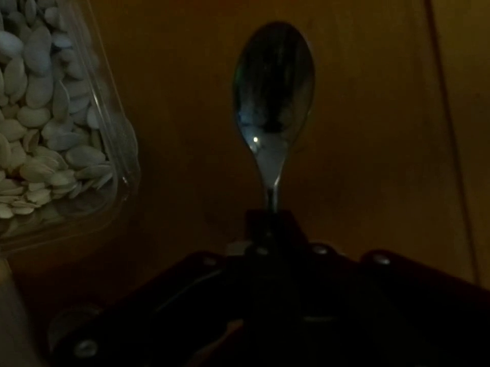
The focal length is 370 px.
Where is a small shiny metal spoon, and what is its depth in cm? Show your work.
Pixel: (275, 70)
Edge pixels: (234, 109), (304, 123)
Span in pixels = √((304 - 234)² + (123 - 109)²) = 71 px
Physical span ≈ 3.1 cm
Distance = focal length · physical span / span in pixels = 370 · 3.1 / 71 = 16.2 cm
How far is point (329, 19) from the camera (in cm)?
21.2
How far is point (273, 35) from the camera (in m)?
0.156
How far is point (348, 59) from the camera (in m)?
0.216
